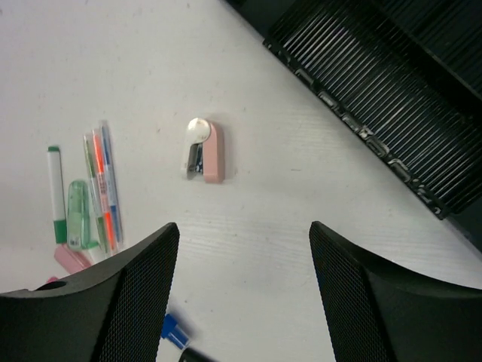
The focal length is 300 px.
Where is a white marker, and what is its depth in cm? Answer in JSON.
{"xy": [54, 152], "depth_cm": 36.5}
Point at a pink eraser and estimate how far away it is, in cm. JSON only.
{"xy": [74, 262], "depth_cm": 36.0}
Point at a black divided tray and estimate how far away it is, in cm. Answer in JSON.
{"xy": [404, 92], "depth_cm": 26.1}
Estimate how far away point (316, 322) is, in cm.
30.1
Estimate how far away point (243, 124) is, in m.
0.31
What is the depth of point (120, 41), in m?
0.34
